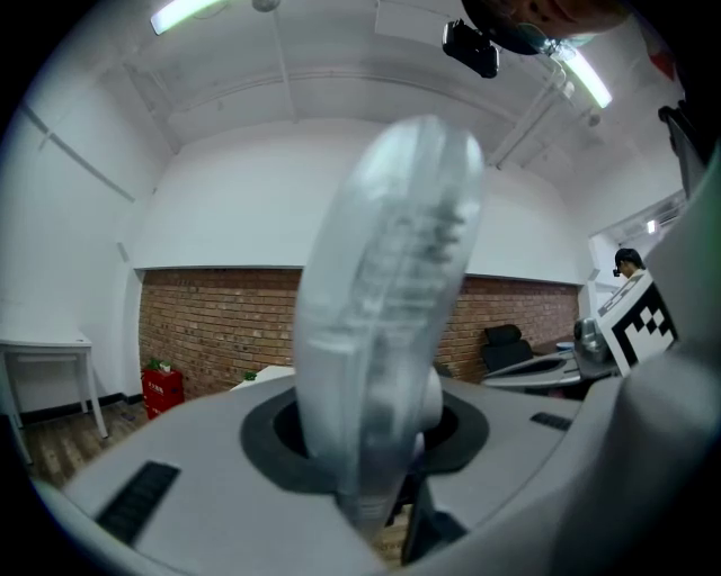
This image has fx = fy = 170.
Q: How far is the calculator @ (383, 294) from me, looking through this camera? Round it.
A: Roughly 0.06 m.
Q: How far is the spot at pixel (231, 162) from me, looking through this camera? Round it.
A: Roughly 1.13 m.
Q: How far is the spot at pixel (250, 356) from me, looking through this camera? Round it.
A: Roughly 1.03 m.
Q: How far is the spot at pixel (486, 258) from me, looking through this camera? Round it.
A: Roughly 1.19 m.
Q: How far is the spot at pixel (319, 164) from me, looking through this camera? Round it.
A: Roughly 1.18 m.
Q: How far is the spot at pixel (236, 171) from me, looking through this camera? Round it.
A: Roughly 1.11 m.
